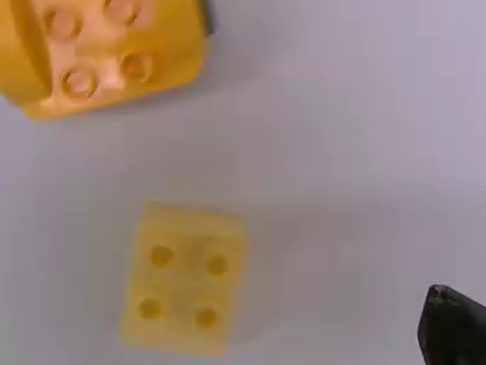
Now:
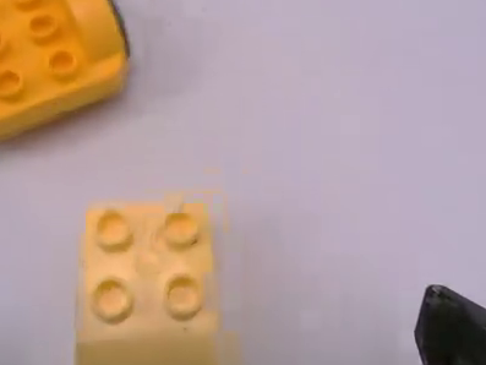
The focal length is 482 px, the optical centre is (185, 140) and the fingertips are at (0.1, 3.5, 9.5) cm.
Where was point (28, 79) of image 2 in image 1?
[99, 74]
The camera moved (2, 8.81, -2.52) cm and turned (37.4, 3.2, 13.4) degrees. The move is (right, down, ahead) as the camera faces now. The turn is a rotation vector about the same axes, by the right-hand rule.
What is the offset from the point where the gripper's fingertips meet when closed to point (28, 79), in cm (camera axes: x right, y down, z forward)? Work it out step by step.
In image 1: (99, 74)
Lens distortion: small
Without the rotation = (99, 74) rotated by (-37.4, -3.2, -13.4) degrees = (81, 444)
Parallax in y = 444 - 79 = 365 px
Pixels from centre = 444 - 140 = 304 px
Depth = (focal length * move down - pixels from centre * move ahead) / parallax = (482 * 8.81 - 304 * (-2.52)) / 365 = (4246.42 - (-766.08)) / 365 = 5012.5 / 365 = 13.7 cm
Right of the camera = (x - centre x) * depth / focal length = (28 - 185) * 13.7 / 482 = -4.5 cm
Down from the camera = (y - centre y) * depth / focal length = (79 - 140) * 13.7 / 482 = -1.7 cm
Offset = (right, down, depth) - fingertips = (-4.5, -1.7, 13.7) - (0.1, 3.5, 9.5) = (-4.6, -5.2, 4.2) cm
Between the fingers? no
